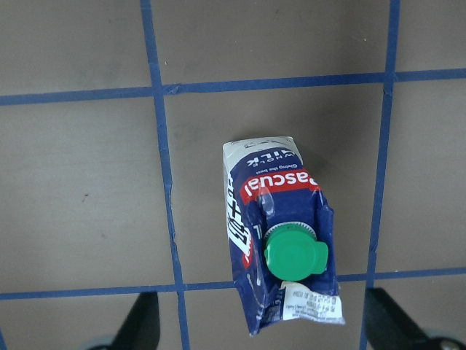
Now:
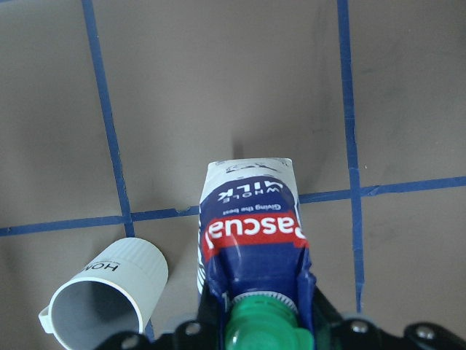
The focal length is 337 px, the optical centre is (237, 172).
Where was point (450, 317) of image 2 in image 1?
hidden
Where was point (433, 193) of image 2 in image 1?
[234, 96]
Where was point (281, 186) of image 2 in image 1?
moved
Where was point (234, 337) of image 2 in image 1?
moved
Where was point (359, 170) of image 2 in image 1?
[159, 66]
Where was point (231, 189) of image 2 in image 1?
moved
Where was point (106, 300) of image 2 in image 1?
out of view
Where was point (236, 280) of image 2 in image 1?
moved
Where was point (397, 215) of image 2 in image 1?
[200, 116]
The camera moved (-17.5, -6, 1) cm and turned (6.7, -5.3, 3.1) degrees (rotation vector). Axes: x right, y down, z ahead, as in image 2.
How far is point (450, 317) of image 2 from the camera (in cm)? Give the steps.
Same point in image 1: hidden, so can't triangulate
Depth by eye ~ 37.1 cm
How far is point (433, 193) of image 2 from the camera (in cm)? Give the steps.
Same point in image 1: (234, 96)
Lens distortion: small
Without the rotation = (234, 96) rotated by (-6.7, 5.3, -3.1) degrees = (262, 136)
Shift in x = 262 - 433 = -171 px
Pixels from centre = 262 - 237 = 25 px
Depth = (focal length * move right - pixels from centre * move ahead) / shift = (337 * (-17.5) - 25 * 1) / (-171) = (-5897.5 - 25) / (-171) = -5922.5 / (-171) = 34.6 cm
